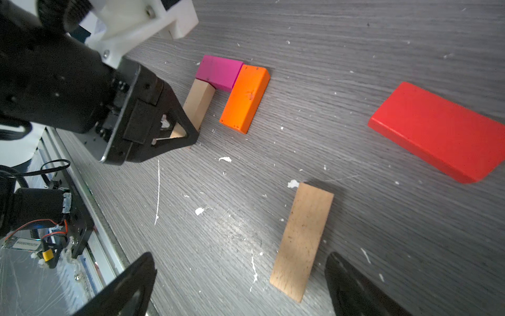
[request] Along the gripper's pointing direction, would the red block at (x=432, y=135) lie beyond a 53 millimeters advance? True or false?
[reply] False
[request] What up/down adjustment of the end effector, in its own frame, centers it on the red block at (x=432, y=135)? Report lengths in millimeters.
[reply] up by 53
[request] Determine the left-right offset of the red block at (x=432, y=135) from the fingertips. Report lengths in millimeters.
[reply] right by 110
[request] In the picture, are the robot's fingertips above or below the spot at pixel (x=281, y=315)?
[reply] Above
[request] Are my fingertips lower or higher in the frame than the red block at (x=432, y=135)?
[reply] Lower
